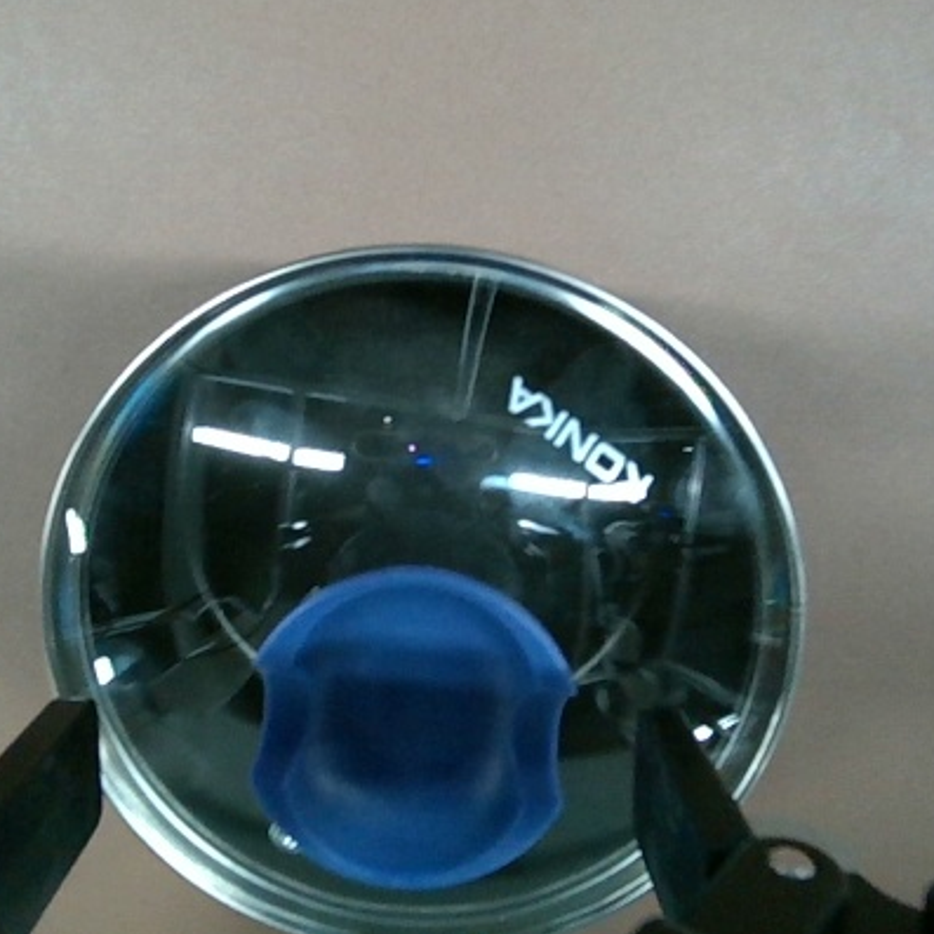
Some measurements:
How much lateral travel brings the tool tip in line with the blue knob? I need it in millimetres. No need to be exact.
7 millimeters right.
